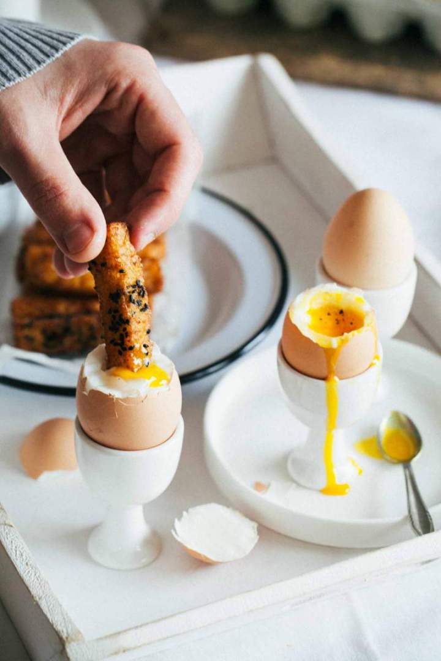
The surface at [215, 354] has a depth from the camera of 71.9 cm.
The depth of the metal spoon is 63.5 cm.
The distance of the surface at [172, 343] from the white ceramic egg cup @ [127, 496] is about 21.5 cm.
In this image, the depth of the white ceramic egg cup @ [127, 496] is roughly 57.0 cm.
The depth of the french toast stick @ [122, 300] is 56.0 cm.
The distance from the camera to the surface at [172, 343] comes out to 77.4 cm.
The camera is separated from the surface at [416, 457] by 66.2 cm.
